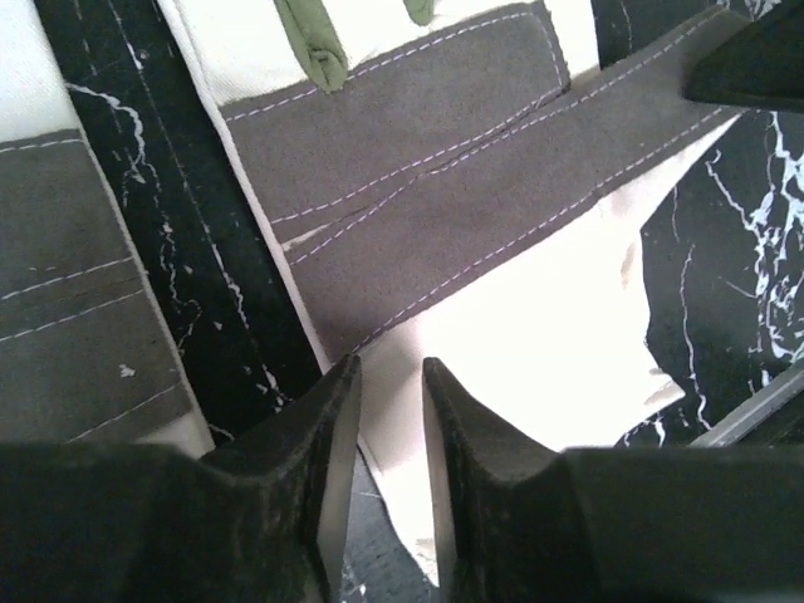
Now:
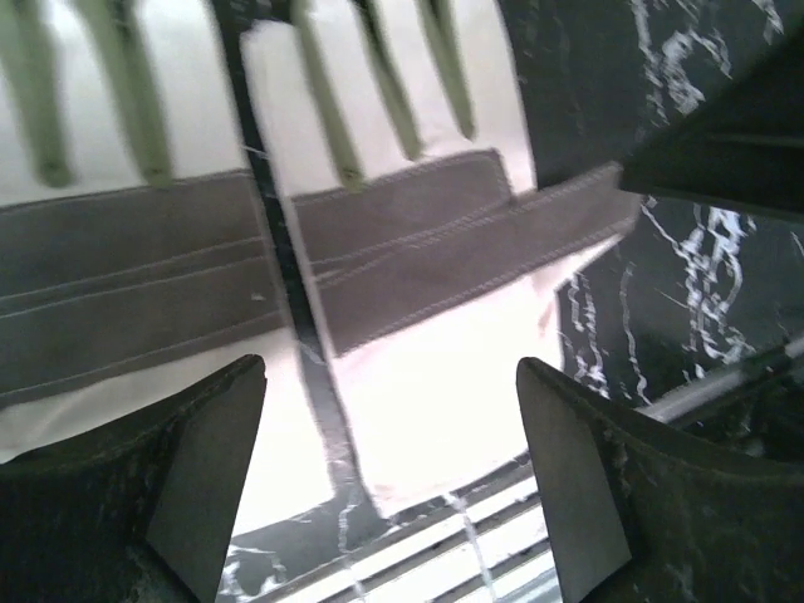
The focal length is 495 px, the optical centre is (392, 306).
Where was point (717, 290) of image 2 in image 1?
[787, 271]
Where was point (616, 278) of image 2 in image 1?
[674, 269]
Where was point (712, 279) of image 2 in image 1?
[782, 257]
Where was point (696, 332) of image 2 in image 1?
[763, 328]
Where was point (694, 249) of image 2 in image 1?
[764, 219]
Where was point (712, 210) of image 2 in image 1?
[787, 164]
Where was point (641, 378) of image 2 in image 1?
[701, 398]
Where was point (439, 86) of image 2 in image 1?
out of view
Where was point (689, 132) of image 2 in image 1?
moved
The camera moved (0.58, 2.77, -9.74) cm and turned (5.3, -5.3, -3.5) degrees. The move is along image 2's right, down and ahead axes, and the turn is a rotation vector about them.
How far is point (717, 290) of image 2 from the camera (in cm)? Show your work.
Same point in image 1: (787, 271)
Lens distortion: small
Corrected for the turn = (787, 271) rotated by (-5.3, 5.3, 3.5) degrees = (868, 344)
Disparity in x = 868 - 717 = 151 px
Pixels from centre = 868 - 392 = 476 px
Depth = (focal length × move right - pixels from centre × move ahead) / disparity = (495 × 0.58 - 476 × (-9.74)) / 151 = (287.1 - (-4636.24)) / 151 = 4923.34 / 151 = 32.6 cm
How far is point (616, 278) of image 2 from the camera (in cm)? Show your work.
Same point in image 1: (674, 269)
Lens distortion: small
Corrected for the turn = (674, 269) rotated by (-5.3, 5.3, 3.5) degrees = (738, 334)
Disparity in x = 738 - 616 = 122 px
Pixels from centre = 738 - 392 = 346 px
Depth = (focal length × move right - pixels from centre × move ahead) / disparity = (495 × 0.58 - 346 × (-9.74)) / 122 = (287.1 - (-3370.04)) / 122 = 3657.14 / 122 = 30.0 cm
